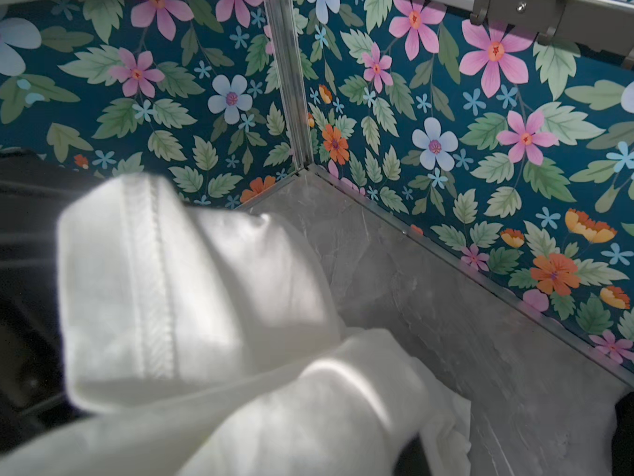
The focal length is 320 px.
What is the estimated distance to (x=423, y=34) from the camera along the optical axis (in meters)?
0.409

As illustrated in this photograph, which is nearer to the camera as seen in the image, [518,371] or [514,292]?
[518,371]

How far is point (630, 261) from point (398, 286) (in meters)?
0.334

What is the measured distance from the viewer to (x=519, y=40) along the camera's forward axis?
32.0 centimetres

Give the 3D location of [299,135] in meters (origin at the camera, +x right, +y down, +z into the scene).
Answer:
(-0.032, -0.228, 0.760)

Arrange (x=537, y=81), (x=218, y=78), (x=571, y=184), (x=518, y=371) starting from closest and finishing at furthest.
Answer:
(x=537, y=81), (x=571, y=184), (x=518, y=371), (x=218, y=78)

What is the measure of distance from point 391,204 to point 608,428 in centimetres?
48.9

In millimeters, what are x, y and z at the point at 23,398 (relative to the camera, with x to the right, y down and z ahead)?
(-69, 36, 95)

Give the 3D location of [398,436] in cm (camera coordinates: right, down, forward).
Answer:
(1.7, 3.8, 6.4)

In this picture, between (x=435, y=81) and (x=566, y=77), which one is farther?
(x=435, y=81)

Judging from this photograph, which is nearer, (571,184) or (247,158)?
(571,184)

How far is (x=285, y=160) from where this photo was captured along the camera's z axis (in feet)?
2.680

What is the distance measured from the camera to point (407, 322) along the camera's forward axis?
50.2cm

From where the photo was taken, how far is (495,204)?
1.509ft

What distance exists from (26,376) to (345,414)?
0.082m

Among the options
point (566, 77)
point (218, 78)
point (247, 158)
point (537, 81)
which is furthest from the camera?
point (247, 158)

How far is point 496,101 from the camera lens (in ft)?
1.239

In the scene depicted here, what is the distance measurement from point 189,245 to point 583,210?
18.50 inches

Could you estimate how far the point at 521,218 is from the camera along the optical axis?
43.5 cm

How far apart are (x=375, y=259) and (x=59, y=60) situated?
519 millimetres

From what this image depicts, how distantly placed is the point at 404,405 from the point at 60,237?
8.2 cm

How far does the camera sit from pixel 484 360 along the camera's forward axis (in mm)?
444

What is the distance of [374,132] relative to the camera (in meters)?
0.589
